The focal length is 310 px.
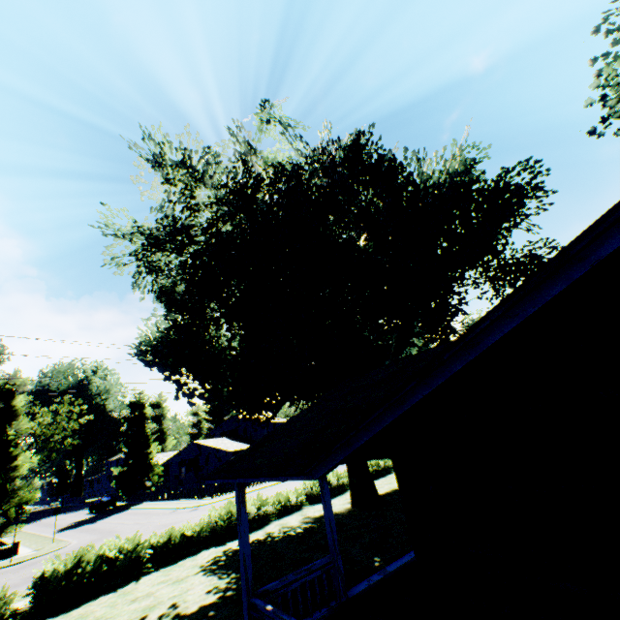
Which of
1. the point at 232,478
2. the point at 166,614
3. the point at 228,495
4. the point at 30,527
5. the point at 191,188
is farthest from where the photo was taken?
the point at 30,527

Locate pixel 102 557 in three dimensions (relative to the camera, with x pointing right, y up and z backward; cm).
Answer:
(-847, -1009, -1264)

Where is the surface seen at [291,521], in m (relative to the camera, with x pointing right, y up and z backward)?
(-1.05, -11.82, -17.31)

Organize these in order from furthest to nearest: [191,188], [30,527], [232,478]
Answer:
[30,527] > [191,188] > [232,478]

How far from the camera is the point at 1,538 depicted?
87.1 feet

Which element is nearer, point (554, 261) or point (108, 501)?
point (554, 261)

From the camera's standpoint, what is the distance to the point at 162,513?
29.1m

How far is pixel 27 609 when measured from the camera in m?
11.1

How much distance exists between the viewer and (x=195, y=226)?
17.2m

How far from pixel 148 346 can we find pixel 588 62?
85.7ft

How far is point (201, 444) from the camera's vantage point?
44.9 metres

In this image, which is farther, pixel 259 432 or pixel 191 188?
pixel 259 432

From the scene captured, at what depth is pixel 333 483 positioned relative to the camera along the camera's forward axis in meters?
23.2

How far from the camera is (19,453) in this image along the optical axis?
30766mm

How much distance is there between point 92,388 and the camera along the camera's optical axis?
72.3m

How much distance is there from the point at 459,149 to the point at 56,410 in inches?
3304

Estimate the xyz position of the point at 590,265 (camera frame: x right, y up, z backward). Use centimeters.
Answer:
(205, 32, -227)

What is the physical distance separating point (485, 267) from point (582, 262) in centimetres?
2023

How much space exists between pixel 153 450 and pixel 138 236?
4681cm

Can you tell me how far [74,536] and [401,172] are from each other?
37.6 meters

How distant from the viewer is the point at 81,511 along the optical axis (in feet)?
150

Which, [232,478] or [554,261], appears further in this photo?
[232,478]

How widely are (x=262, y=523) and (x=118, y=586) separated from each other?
7697mm
